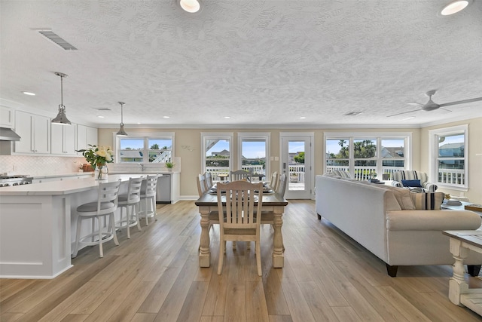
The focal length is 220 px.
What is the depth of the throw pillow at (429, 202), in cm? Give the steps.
Edge pixels: (411, 198), (443, 198)
Real size ≈ 34.8 cm
Apparent size = 443 - 411 = 32 px
Depth = focal length × real size / apparent size = 220 × 34.8 / 32 = 239.2 cm
